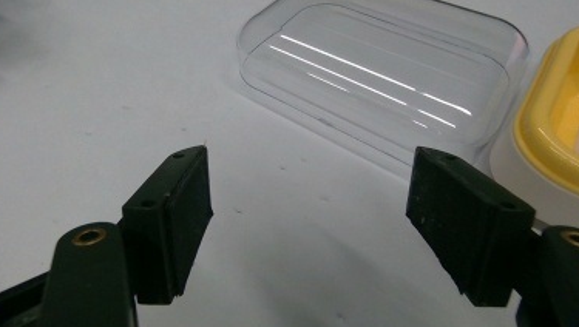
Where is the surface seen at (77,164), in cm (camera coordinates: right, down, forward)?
(-9.6, 0.0, 14.8)

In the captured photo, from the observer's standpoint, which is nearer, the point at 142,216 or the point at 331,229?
the point at 142,216

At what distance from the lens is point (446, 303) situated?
4.51 inches

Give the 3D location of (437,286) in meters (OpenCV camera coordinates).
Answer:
(0.051, 0.042, 0.118)

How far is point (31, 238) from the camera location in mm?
128

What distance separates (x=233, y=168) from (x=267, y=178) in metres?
0.016

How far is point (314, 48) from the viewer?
0.193 metres

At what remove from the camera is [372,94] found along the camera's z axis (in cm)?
17.1

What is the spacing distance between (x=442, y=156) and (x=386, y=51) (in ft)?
0.391

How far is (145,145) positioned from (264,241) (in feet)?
0.242

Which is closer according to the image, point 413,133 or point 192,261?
point 192,261

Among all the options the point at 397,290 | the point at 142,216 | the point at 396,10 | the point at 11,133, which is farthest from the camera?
the point at 396,10

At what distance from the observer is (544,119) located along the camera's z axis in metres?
0.114

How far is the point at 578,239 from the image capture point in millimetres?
66

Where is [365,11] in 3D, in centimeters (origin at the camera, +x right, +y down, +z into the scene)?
(4.9, -9.8, 21.5)

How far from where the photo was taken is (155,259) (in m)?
0.067

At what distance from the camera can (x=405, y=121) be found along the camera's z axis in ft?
0.527

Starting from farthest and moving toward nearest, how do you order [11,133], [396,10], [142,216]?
[396,10]
[11,133]
[142,216]

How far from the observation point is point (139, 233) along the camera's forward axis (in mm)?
66

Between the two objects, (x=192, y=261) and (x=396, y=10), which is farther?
(x=396, y=10)

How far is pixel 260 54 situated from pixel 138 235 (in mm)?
147

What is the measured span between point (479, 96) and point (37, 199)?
0.688ft

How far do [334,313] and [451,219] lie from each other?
0.054 metres
